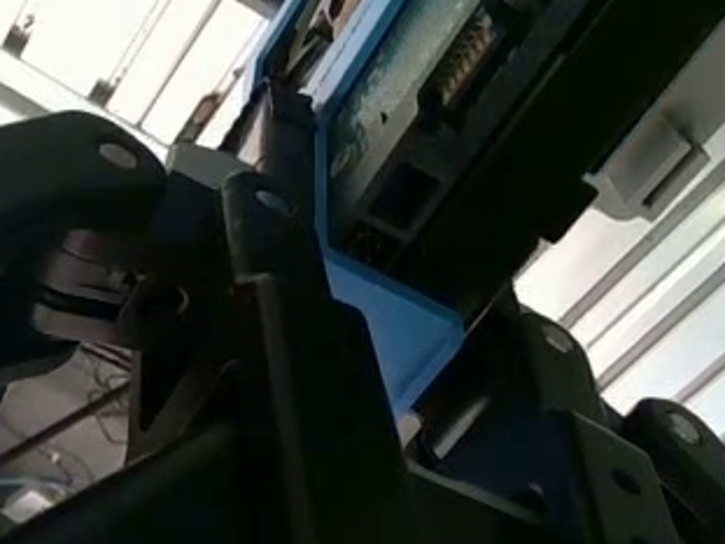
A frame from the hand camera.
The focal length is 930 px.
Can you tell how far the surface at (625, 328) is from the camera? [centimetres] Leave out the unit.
45.7
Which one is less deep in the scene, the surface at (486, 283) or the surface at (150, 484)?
surface at (150, 484)
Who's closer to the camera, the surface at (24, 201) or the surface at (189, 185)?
surface at (24, 201)
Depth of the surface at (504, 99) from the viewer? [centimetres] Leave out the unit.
11.8
